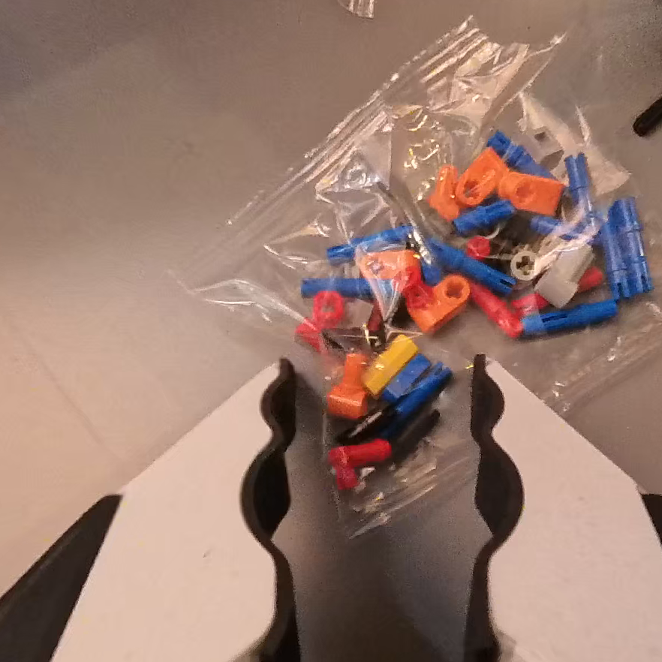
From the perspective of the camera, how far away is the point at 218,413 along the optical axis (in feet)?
0.368

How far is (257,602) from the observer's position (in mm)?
71

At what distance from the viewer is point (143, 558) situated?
3.13 inches

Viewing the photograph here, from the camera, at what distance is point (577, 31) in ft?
0.597

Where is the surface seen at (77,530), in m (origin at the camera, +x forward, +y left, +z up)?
(0.086, 0.036, -0.029)

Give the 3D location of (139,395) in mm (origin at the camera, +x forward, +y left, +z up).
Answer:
(158, 48, -19)

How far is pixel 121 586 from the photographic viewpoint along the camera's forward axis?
75 millimetres

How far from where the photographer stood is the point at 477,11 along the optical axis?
0.614ft

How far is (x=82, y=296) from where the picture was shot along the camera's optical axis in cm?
16.9

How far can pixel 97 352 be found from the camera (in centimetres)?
16.3

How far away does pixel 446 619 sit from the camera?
13.2cm
